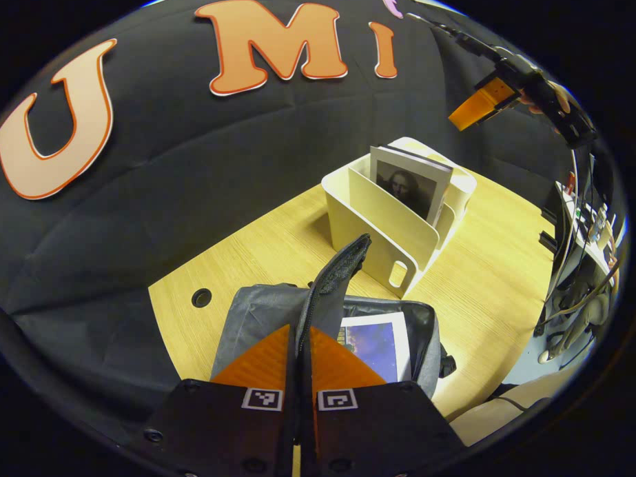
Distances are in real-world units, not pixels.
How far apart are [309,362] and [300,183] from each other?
59.7 cm

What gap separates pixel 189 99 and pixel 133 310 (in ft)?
2.047

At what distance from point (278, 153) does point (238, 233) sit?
0.270 m

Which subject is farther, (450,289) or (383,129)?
(383,129)

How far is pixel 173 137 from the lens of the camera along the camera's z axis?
0.288m

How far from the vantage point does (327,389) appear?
0.229ft

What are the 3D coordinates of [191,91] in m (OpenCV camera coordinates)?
(-0.204, -0.290, 0.247)

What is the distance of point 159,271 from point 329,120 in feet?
2.139

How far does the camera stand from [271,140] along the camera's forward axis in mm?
453

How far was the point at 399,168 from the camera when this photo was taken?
384 millimetres

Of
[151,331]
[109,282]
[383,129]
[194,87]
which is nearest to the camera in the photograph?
[194,87]

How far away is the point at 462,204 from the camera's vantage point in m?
0.455

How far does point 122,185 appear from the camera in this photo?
265 millimetres

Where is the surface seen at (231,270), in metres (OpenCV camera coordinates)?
(-0.212, 0.090, 0.505)

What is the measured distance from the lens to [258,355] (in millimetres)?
96

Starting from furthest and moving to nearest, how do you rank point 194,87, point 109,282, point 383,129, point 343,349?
point 383,129 > point 109,282 > point 194,87 > point 343,349

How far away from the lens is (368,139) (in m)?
0.678

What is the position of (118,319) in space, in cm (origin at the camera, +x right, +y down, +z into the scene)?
(-56.3, 26.8, 39.5)

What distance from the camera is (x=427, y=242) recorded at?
39.4 centimetres

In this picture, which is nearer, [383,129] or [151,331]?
[151,331]

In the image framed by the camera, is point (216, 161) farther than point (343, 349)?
Yes

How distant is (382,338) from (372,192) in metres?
0.319

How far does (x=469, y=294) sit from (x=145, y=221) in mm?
724
